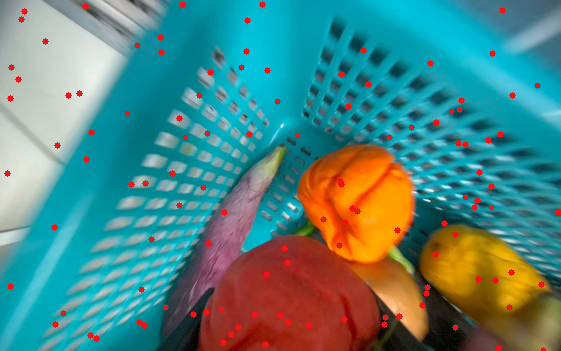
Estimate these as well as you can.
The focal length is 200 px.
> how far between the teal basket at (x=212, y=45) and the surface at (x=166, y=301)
About 6.9 inches
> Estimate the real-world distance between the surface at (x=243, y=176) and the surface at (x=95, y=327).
About 4.8 inches
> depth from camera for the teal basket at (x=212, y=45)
About 3.3 inches
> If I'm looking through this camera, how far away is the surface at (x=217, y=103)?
About 4.1 inches
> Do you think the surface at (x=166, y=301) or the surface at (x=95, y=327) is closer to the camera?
The surface at (x=95, y=327)
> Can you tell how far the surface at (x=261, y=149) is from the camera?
About 6.6 inches
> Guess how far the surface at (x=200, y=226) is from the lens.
About 5.9 inches
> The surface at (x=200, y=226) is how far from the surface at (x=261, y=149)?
About 3.0 inches
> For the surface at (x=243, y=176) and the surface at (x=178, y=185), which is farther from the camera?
The surface at (x=243, y=176)
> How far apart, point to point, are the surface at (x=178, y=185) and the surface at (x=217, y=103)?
About 1.9 inches
